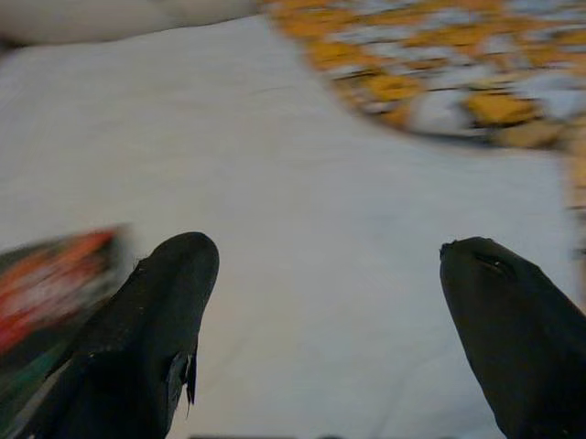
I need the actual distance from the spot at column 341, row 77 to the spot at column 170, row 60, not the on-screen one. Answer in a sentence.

In the real scene, the spot at column 341, row 77 and the spot at column 170, row 60 are separated by 38.0 cm, point to point.

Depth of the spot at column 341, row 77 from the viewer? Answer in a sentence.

Seen from the camera, the spot at column 341, row 77 lies at a depth of 61.9 cm.

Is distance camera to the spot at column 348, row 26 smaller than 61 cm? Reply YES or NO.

NO

